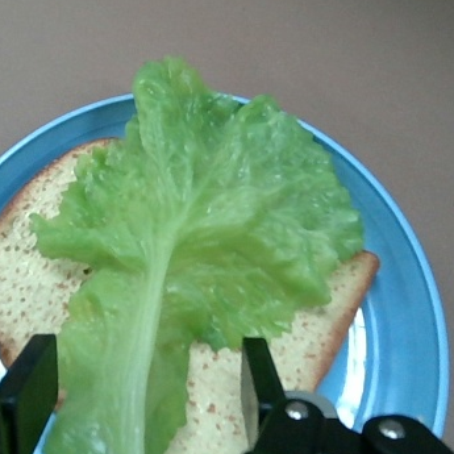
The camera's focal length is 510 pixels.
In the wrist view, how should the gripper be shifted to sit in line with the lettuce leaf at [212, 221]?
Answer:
21 mm to the right and 43 mm up.
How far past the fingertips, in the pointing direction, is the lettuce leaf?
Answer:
18 mm.
